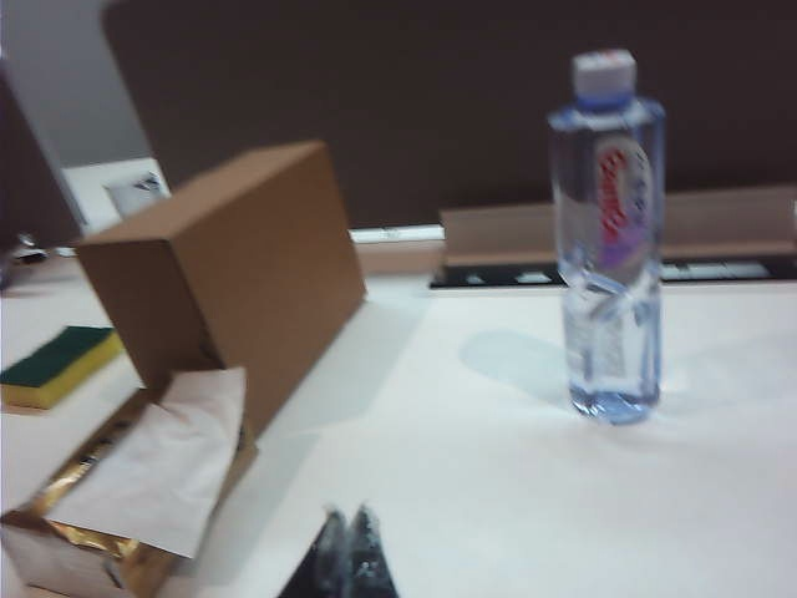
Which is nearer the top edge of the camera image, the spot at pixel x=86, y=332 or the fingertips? the spot at pixel x=86, y=332
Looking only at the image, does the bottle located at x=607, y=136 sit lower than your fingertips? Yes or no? no
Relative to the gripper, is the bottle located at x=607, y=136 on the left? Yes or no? no
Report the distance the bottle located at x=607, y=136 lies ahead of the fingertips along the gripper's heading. approx. 24.8 cm
